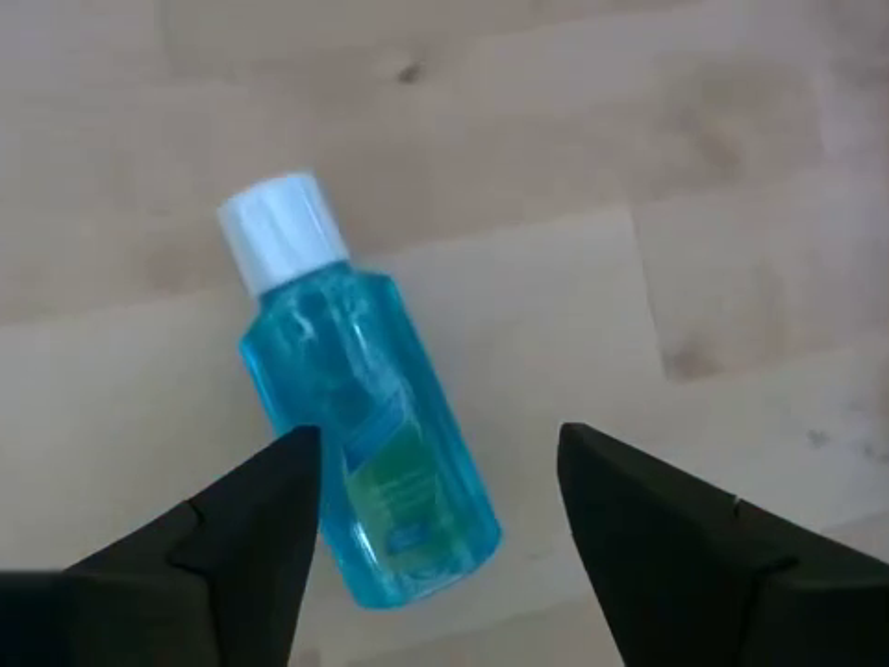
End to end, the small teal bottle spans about 0.097 m.
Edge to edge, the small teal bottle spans 0.037 m.
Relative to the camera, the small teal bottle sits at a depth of 0.124 m.
